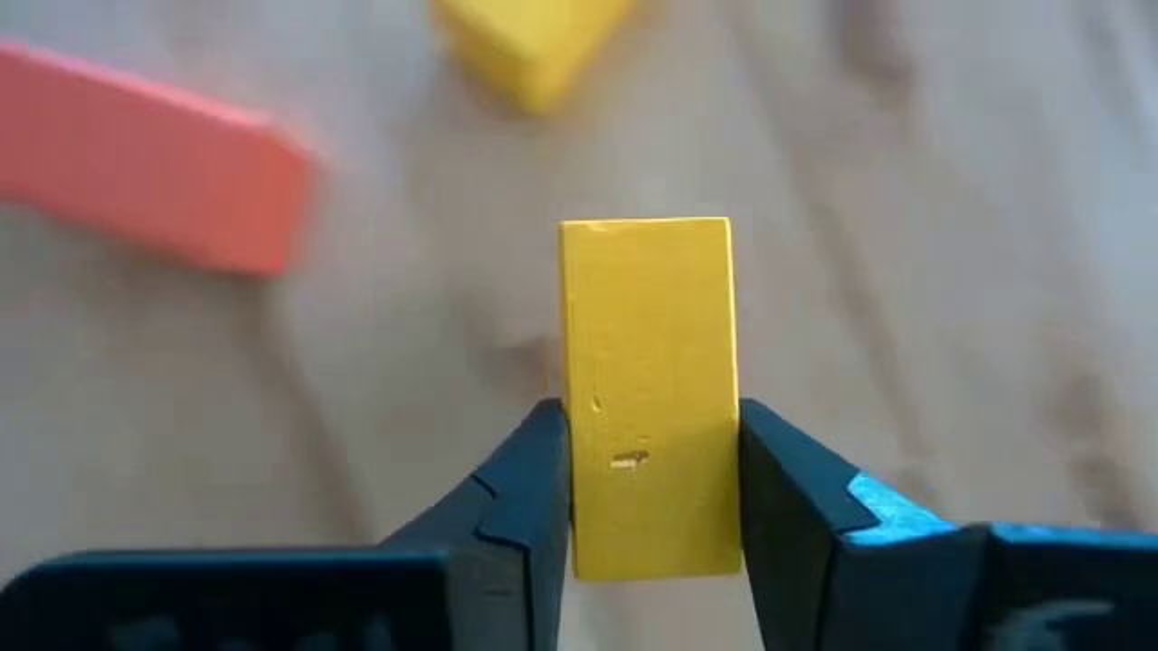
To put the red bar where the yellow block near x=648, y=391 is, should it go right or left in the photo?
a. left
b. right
b

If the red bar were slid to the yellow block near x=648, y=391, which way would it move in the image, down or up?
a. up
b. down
b

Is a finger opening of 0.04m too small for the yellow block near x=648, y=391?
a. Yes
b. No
b

